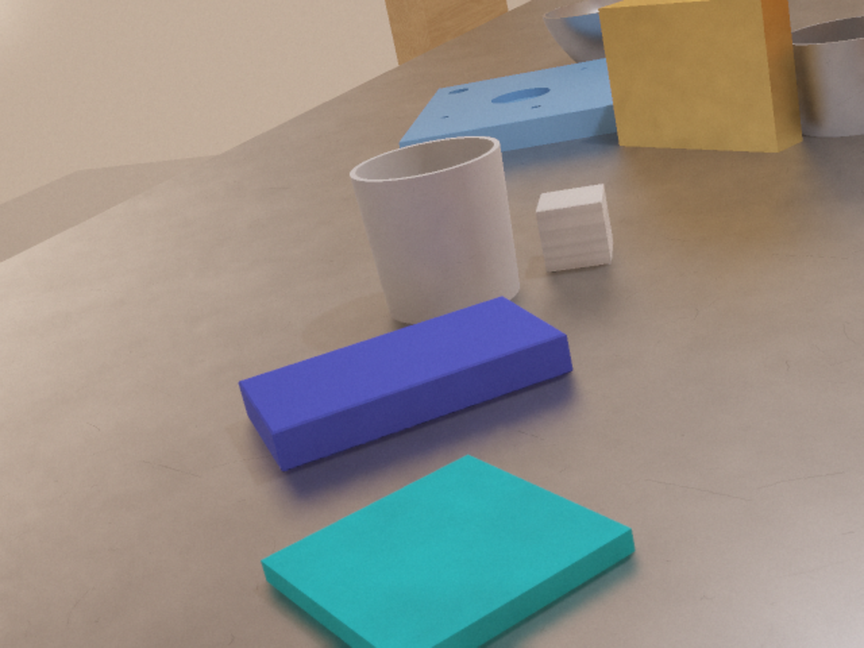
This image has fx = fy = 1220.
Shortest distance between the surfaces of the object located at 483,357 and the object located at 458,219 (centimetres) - 2.9 cm
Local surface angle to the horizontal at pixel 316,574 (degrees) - 0 deg
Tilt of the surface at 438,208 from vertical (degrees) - 3 deg
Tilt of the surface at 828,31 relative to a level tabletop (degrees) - 89 deg
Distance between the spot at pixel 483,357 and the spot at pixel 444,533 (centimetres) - 11.2 cm
